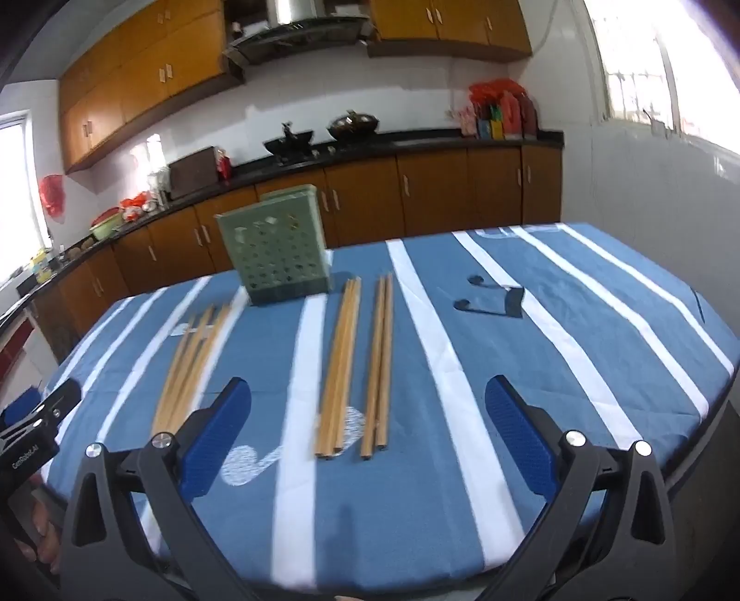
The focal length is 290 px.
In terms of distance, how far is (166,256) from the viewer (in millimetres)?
1407

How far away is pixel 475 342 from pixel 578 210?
184.2 cm

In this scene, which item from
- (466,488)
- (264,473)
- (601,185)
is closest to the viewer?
(466,488)

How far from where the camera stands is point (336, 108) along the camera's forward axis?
1.63 meters

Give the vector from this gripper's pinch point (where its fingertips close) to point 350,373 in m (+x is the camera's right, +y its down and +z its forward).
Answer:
(-0.019, 0.031, 0.132)

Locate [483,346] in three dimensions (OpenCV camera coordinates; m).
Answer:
(0.113, 0.044, 0.264)

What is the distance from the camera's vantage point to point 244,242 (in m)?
0.35

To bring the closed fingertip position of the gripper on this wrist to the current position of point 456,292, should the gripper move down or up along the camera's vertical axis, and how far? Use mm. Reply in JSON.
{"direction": "up", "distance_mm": 48}

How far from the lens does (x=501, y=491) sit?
142 millimetres

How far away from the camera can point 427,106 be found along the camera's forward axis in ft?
5.50

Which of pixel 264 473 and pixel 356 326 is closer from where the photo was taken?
pixel 264 473

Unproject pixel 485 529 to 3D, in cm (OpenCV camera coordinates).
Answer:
(7.2, 14.1, 12.2)

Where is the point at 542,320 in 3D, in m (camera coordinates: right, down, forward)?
(0.195, 0.021, 0.278)

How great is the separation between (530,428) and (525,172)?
186.0 cm

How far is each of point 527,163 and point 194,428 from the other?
1930mm

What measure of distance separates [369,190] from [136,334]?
4.278 ft

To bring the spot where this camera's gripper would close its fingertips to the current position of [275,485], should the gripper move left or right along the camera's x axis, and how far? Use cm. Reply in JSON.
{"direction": "left", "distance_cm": 7.0}

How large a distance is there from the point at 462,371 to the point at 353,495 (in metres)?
0.14

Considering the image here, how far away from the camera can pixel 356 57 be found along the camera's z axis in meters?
1.43

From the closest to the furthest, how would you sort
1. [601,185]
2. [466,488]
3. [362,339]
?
[466,488] → [362,339] → [601,185]

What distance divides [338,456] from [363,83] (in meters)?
2.12

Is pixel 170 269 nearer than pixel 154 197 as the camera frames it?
Yes

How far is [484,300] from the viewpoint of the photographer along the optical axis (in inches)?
13.01

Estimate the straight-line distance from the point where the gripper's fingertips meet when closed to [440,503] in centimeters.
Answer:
10.6

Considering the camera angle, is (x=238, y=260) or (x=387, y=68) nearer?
(x=238, y=260)

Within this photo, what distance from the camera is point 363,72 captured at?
150.3 centimetres

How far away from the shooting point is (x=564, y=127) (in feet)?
4.16
